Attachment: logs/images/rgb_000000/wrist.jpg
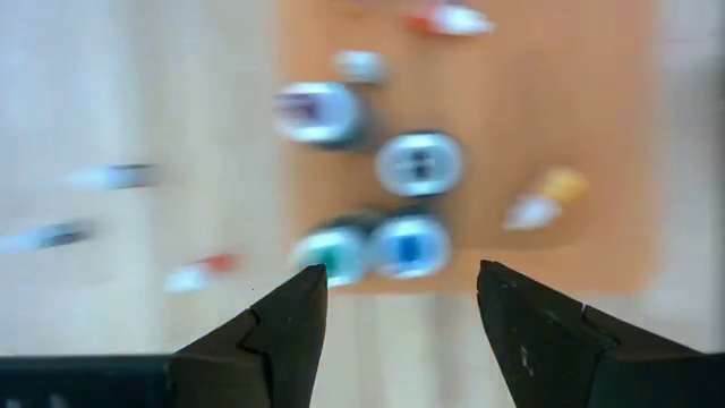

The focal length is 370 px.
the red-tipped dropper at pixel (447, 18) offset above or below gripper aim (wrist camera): up: 8.9 cm
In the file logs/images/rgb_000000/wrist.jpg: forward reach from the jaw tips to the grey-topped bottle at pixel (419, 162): 13.6 cm
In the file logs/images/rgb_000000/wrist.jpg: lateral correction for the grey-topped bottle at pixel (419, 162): right: 2.4 cm
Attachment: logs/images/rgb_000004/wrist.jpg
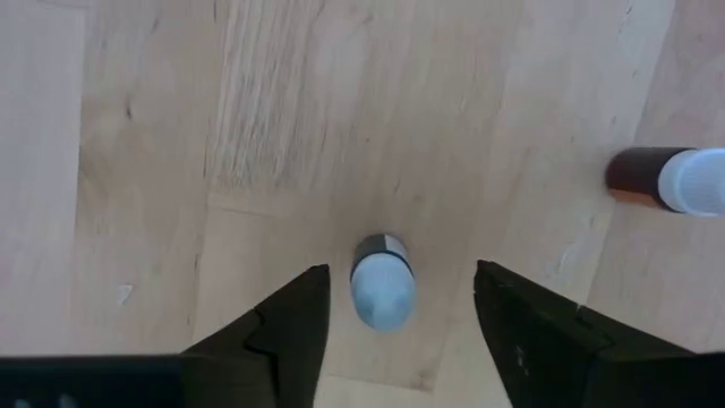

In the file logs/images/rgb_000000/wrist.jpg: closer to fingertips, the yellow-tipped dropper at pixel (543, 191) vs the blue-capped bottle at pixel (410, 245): the blue-capped bottle
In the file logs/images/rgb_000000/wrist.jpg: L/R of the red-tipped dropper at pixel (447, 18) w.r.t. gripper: right
